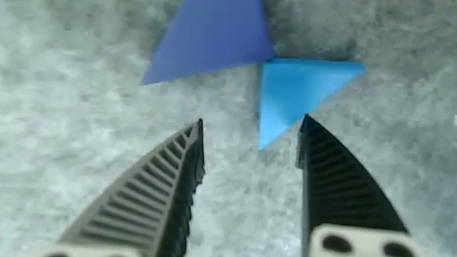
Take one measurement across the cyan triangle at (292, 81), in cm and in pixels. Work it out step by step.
Actual span ~ 2.4 cm
Edge pixels: (274, 58), (314, 110)
Span in the image = sqrt((314 - 274)**2 + (110 - 58)**2) = 66 px
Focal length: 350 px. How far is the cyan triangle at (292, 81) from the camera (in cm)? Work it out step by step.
Depth = focal length * actual span / span in the image = 350 * 2.4 / 66 = 12.7 cm
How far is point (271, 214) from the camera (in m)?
0.163
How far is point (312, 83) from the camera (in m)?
0.129
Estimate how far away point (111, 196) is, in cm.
9.0
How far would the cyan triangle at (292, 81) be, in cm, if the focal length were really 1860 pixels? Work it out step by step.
Depth = focal length * actual span / span in the image = 1860 * 2.4 / 66 = 67.6 cm
